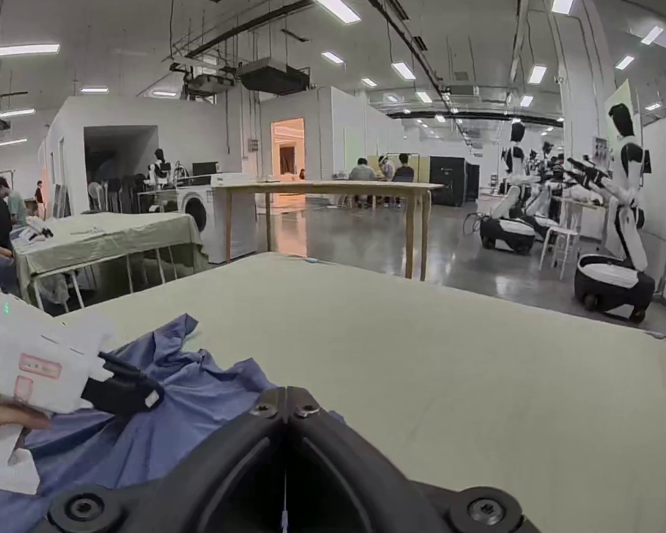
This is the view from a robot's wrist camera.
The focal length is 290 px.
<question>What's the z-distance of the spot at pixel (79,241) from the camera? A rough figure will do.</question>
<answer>112cm.</answer>
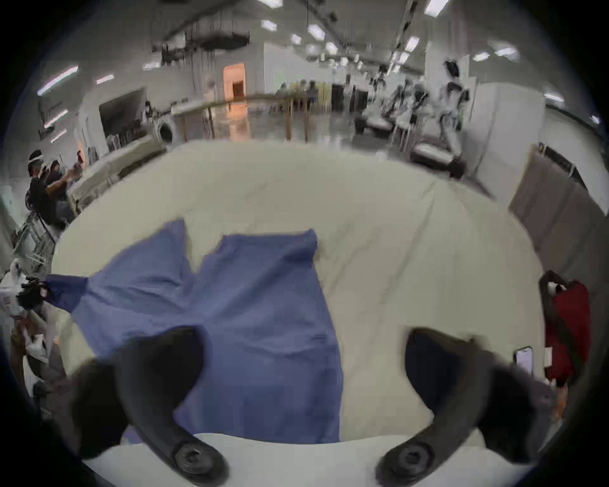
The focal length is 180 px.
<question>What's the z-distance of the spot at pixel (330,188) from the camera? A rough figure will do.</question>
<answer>43cm.</answer>
